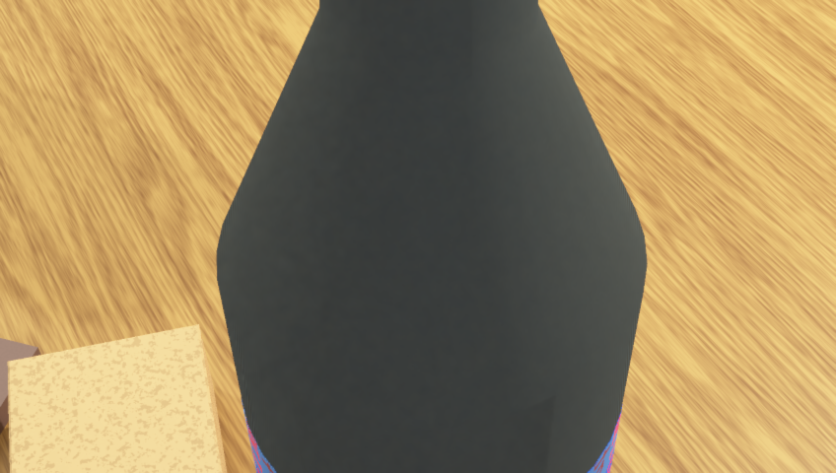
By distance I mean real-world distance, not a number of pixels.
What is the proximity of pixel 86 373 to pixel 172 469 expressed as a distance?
0.156 ft

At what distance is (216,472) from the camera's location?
36.1cm

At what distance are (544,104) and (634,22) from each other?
39.6 centimetres

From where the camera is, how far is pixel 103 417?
37.5 cm

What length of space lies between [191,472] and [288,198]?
0.195 m

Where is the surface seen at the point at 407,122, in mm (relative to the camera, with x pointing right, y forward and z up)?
(-1, 172, 16)

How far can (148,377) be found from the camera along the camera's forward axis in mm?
385

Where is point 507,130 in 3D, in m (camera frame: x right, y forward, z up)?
(0.013, 0.175, 0.015)

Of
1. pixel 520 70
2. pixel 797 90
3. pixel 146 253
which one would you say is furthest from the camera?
pixel 797 90

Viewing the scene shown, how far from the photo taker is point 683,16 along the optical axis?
0.561 m

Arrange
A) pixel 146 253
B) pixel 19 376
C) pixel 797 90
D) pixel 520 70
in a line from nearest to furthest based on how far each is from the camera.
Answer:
pixel 520 70 < pixel 19 376 < pixel 146 253 < pixel 797 90

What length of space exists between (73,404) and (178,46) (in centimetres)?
22.1

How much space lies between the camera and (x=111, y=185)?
492 mm

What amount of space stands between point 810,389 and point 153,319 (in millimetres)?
233

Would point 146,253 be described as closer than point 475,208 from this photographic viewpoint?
No

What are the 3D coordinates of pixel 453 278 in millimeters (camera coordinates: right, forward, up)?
(5, 182, -6)

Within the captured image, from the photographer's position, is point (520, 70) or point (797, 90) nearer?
point (520, 70)

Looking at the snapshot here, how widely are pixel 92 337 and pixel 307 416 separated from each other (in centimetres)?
25.8

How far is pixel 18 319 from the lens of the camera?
446 mm

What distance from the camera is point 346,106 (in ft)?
0.573

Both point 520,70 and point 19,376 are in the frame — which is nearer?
point 520,70

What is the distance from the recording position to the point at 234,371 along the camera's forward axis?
42.9 cm

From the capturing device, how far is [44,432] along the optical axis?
0.372 meters
